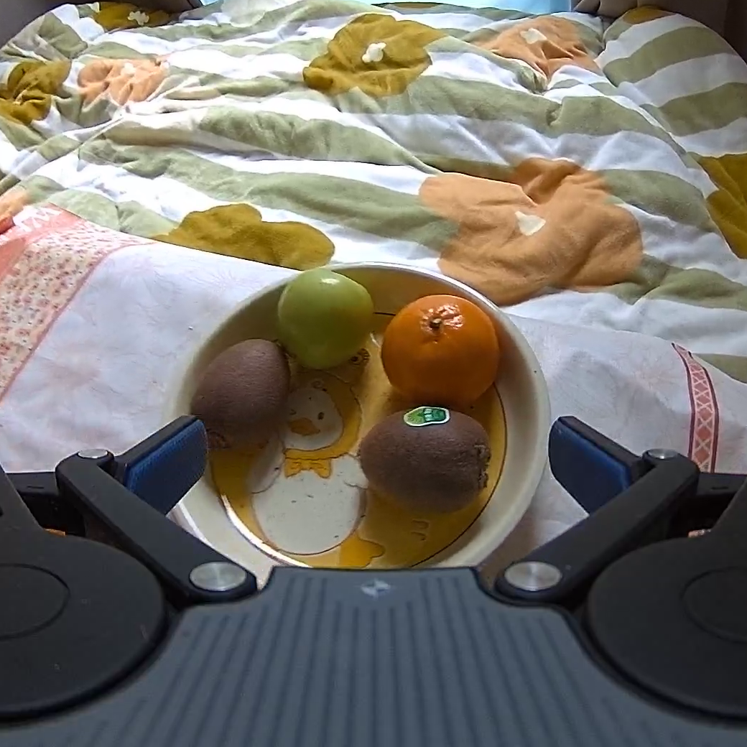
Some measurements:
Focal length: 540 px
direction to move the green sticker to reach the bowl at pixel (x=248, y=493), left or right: left
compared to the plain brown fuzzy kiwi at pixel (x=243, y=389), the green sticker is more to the right in this shot.
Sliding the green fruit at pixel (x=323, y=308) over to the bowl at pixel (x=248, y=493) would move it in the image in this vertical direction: down.
